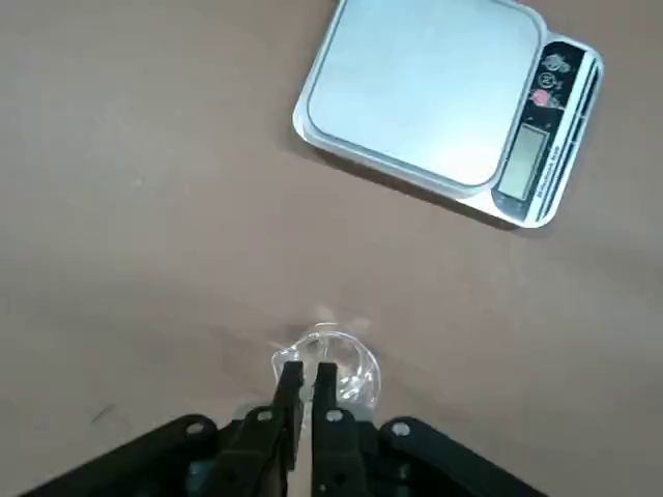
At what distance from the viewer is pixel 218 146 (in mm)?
306

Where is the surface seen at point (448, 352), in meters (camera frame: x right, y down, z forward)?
(0.086, 0.074, 0.300)

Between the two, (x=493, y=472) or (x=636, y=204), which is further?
(x=636, y=204)

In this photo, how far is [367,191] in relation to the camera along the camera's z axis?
12.04 inches

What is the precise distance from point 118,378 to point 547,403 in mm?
320

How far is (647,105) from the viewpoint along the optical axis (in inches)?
12.35

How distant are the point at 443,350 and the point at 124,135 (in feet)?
0.958

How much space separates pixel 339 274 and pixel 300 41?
0.603 feet

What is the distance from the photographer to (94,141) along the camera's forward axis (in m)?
0.304

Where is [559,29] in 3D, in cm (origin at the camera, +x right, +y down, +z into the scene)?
(18.0, -17.9, 31.6)

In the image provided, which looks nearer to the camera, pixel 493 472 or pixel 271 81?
pixel 493 472

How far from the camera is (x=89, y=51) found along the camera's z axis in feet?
1.010

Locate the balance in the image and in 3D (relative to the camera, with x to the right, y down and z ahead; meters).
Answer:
(436,99), at (0.071, -0.107, 0.276)

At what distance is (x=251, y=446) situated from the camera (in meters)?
0.093

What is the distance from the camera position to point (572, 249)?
30.6 centimetres

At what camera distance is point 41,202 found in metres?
0.301

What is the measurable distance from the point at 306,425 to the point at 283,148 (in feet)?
0.652
